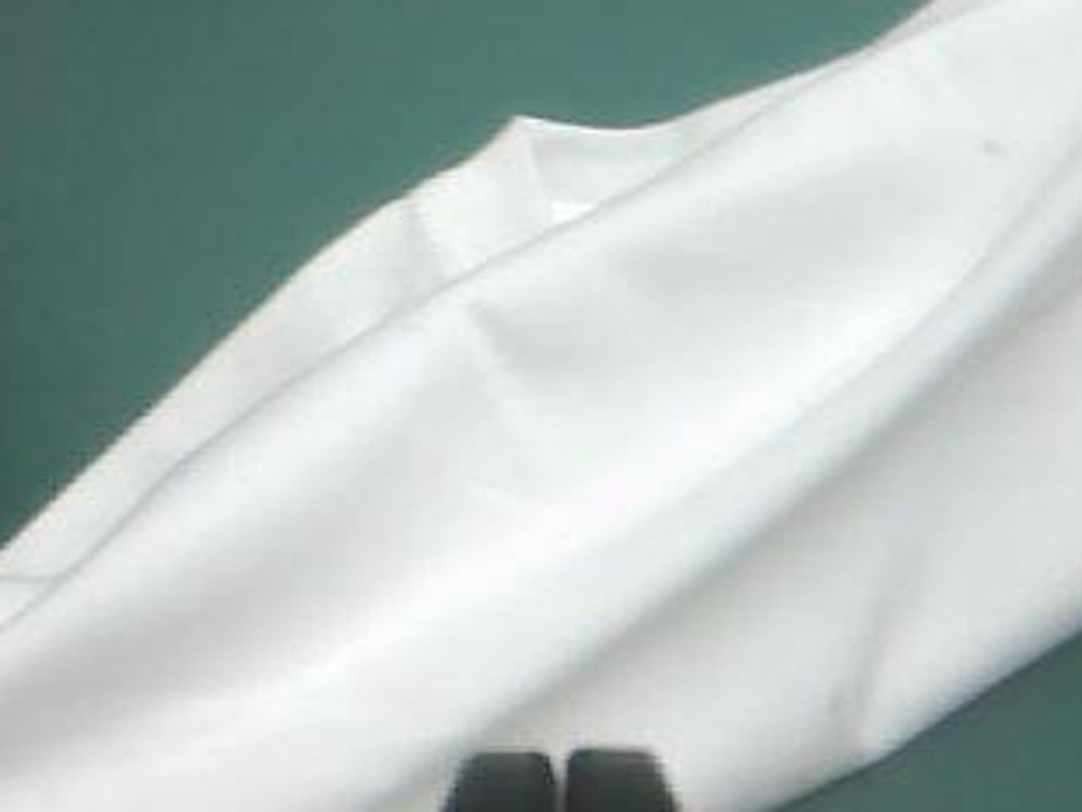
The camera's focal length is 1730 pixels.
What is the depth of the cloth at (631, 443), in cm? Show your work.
Actual span ~ 13.1 cm
Endpoints: (464, 161), (828, 775)
Apparent span = sqrt((828 - 464)**2 + (775 - 161)**2) = 714 px
Depth = focal length * actual span / apparent span = 1730 * 13.1 / 714 = 31.7 cm
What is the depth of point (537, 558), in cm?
29.2
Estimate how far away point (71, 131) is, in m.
0.335
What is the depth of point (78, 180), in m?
0.332
